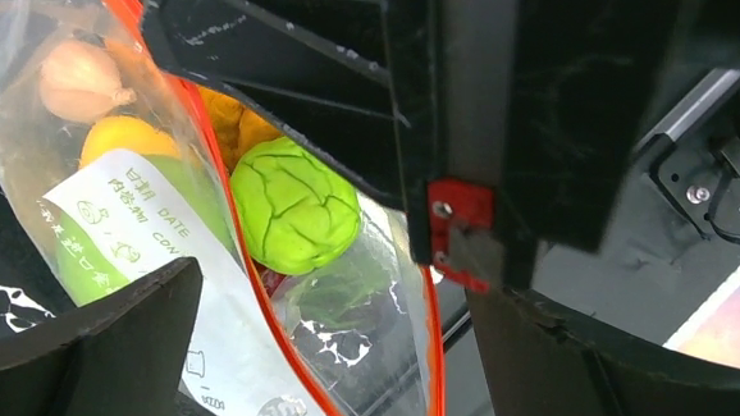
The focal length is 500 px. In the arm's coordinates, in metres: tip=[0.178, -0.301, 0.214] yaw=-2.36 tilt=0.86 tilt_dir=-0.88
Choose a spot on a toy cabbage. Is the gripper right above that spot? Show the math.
Toy cabbage: pixel (293, 206)
Spot straight below the gripper: (314, 250)
Gap right in the picture ≈ -0.010 m
Gap up in the picture ≈ 0.021 m
Picture right, in the arm's axes = (cos(yaw), sin(yaw)) = (cos(-2.36), sin(-2.36)) = (-0.710, -0.704)
Picture up, in the arm's axes = (-sin(yaw), cos(yaw)) = (0.704, -0.710)
Move = gap right * picture right + gap up * picture up = -0.010 * (-0.710, -0.704) + 0.021 * (0.704, -0.710) = (0.022, -0.008) m
New position = tip + move = (0.178, -0.301) + (0.022, -0.008) = (0.200, -0.309) m
Length of the move = sqrt(0.022^2 + (-0.008)^2) = 0.023 m
Lined up (within 0.02 m)? 0.023 >= 0.02, so no
